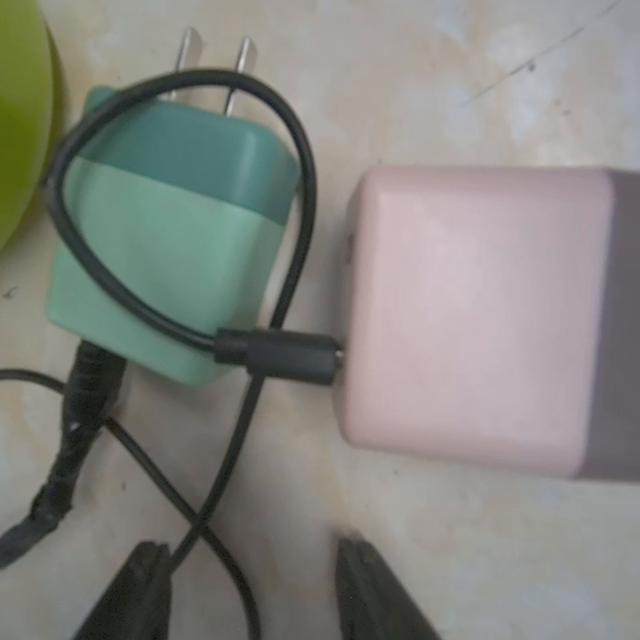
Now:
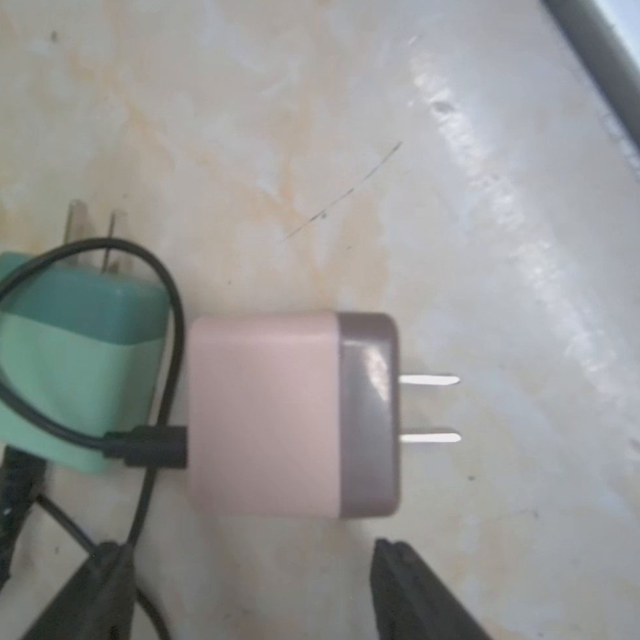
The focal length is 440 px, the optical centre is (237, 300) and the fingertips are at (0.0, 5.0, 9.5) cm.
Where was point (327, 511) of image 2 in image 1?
[558, 462]
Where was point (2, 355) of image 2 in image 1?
[87, 218]
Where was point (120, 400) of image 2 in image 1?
[238, 288]
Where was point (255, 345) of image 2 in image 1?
[470, 209]
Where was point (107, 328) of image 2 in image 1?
[232, 185]
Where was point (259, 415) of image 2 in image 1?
[464, 311]
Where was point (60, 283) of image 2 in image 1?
[170, 121]
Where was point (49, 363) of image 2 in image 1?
[148, 231]
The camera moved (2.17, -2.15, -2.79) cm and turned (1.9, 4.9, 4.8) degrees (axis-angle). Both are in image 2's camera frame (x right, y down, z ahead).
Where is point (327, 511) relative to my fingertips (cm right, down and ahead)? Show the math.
Match in image 1: (558, 462)
Lens distortion: small
With the camera's turn undone = (558, 462) rotated by (-1.9, -4.9, -4.8) degrees = (519, 444)
Shift in x = 519 - 327 = 192 px
Pixels from centre = 519 - 237 = 282 px
Depth = (focal length * move right - pixels from centre * move ahead) / shift = (440 * 2.17 - 282 * (-2.79)) / 192 = (954.8 - (-786.78)) / 192 = 1741.58 / 192 = 9.1 cm
Right of the camera ≈ 1.8 cm
Down from the camera ≈ 4.0 cm
From the fingertips = (right, down, depth) - fingertips = (1.8, 4.0, 9.1) - (0.0, 5.0, 9.5) = (1.8, -1.0, -0.4) cm
Is that point where the fingertips would close? maybe
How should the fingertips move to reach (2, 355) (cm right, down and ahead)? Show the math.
Match in image 1: (87, 218)
Lens distortion: small
With the camera's turn undone = (87, 218) rotated by (-1.9, -4.9, -4.8) degrees = (39, 245)
Shift in y = 245 - 355 = -110 px
Pixels from centre = 245 - 300 = -55 px
Depth = (focal length * move down - pixels from centre * move ahead) / shift = (440 * (-2.15) - (-55) * (-2.79)) / (-110) = (-946 - 153.45) / (-110) = -1099.45 / (-110) = 10.0 cm
Right of the camera = (x - centre x) * depth / focal length = (2 - 237) * 10.0 / 440 = -5.3 cm
Down from the camera = (y - centre y) * depth / focal length = (355 - 300) * 10.0 / 440 = 1.2 cm
From the fingertips = (right, down, depth) - fingertips = (-5.3, 1.2, 10.0) - (0.0, 5.0, 9.5) = (-5.3, -3.8, 0.5) cm
Is that point where the fingertips would close? no
